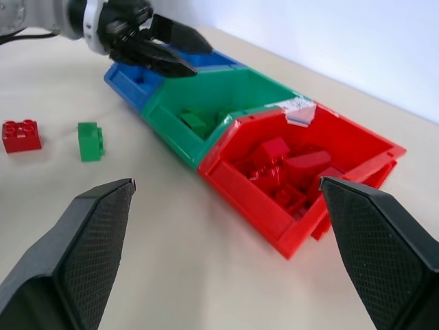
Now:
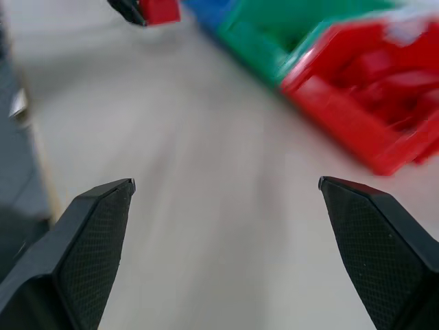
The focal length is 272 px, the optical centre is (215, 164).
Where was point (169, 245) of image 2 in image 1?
out of view
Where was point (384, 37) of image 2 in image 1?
[282, 124]
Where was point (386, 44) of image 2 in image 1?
[285, 128]
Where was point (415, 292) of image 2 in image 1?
on the gripper
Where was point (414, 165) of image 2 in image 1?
[314, 237]
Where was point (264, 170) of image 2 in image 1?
[181, 257]
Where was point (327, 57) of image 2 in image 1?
[235, 145]
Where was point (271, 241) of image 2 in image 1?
out of view
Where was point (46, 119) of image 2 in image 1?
out of view
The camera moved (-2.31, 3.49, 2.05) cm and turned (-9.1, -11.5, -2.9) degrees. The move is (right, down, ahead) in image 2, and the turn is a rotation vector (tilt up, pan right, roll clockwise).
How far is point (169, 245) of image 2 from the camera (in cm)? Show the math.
Match in image 1: out of view, so can't triangulate
Estimated depth ~ 16.2 cm
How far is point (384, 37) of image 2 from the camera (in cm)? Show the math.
Match in image 1: (282, 124)
Lens distortion: small
Corrected for the turn = (282, 124) rotated by (9.1, 11.5, 2.9) degrees = (351, 79)
Shift in y = 79 - 37 = 42 px
Pixels from centre = 79 - 164 = -85 px
Depth = (focal length * move down - pixels from centre * move ahead) / shift = (272 * 3.49 - (-85) * 2.05) / 42 = (949.28 - (-174.25)) / 42 = 1123.53 / 42 = 26.8 cm
